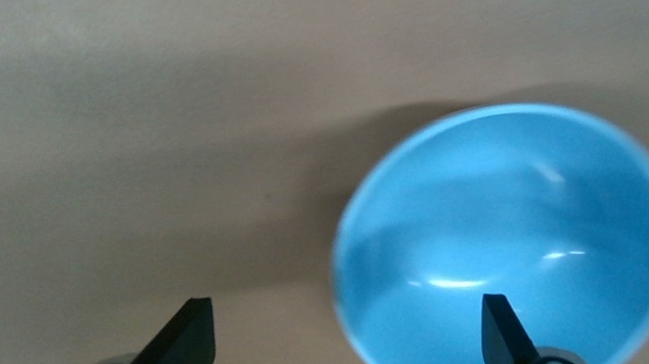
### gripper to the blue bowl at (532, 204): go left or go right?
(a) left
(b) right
(b) right

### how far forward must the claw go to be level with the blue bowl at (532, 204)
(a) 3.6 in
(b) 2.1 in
(b) 2.1 in

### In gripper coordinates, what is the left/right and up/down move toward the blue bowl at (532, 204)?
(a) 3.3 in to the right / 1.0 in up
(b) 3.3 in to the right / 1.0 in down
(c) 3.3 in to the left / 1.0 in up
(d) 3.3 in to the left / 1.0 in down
(a) 3.3 in to the right / 1.0 in up

